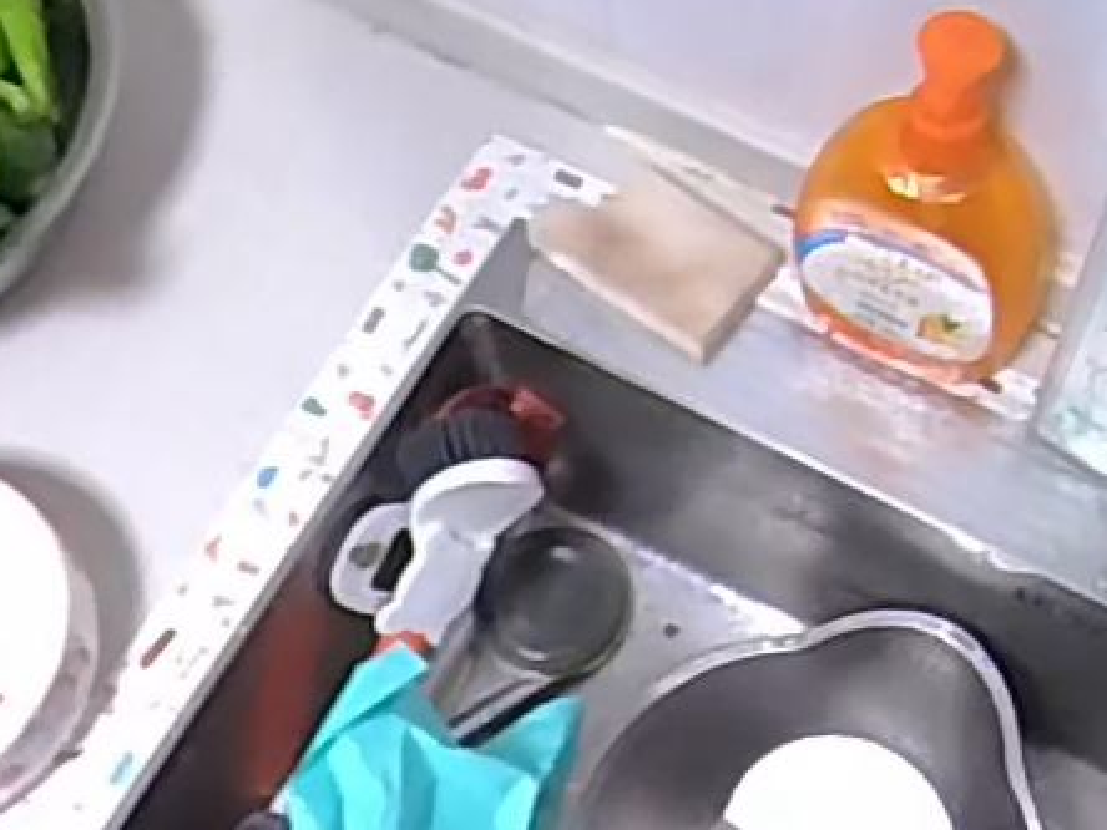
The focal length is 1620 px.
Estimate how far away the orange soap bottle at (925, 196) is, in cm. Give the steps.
Endpoints: (944, 11), (944, 385)
True size ≈ 15.2 cm
Apparent size = 385 − 11 = 374 px
Depth = focal length × true size / apparent size = 1620 × 15.2 / 374 = 65.8 cm
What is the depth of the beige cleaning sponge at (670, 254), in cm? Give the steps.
Endpoints: (542, 207), (733, 333)
True size ≈ 10.5 cm
Apparent size = √((733 − 542)² + (333 − 207)²) = 229 px
Depth = focal length × true size / apparent size = 1620 × 10.5 / 229 = 74.3 cm
